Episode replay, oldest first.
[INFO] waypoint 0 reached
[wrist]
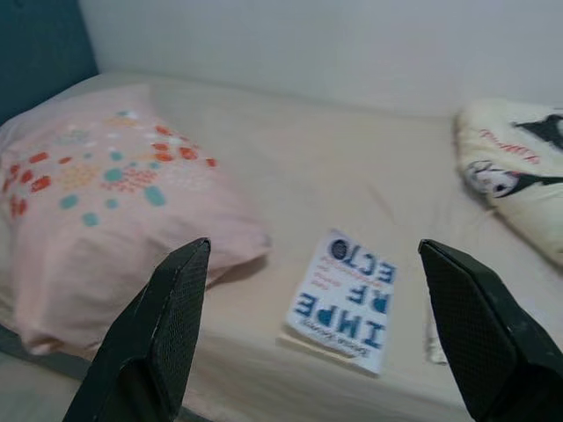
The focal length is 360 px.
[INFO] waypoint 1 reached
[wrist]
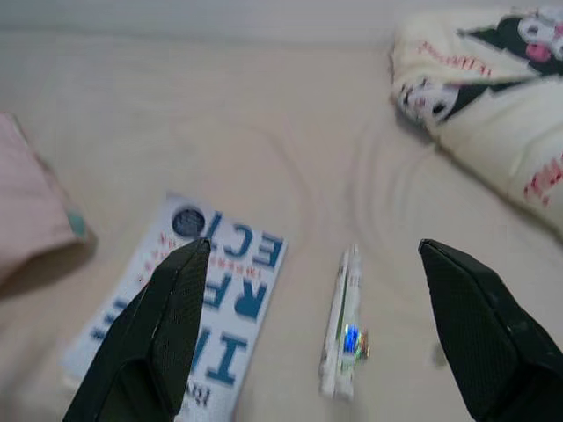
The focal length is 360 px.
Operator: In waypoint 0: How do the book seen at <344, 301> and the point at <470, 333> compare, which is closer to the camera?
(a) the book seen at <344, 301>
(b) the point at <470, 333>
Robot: b
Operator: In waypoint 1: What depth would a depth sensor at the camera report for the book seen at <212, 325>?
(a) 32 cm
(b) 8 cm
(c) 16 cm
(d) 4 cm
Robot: a
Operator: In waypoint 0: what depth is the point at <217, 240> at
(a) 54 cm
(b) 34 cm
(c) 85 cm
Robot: a
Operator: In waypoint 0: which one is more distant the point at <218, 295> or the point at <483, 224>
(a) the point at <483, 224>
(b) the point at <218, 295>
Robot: a
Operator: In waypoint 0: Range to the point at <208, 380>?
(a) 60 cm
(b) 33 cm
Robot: a
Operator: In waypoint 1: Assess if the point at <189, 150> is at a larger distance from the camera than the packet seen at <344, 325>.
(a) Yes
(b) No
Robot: a
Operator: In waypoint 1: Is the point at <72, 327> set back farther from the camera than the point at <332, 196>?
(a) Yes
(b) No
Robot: b
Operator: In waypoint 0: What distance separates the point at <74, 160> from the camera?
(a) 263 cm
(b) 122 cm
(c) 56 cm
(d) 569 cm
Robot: c
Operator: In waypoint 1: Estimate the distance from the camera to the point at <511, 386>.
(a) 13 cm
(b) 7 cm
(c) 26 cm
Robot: b
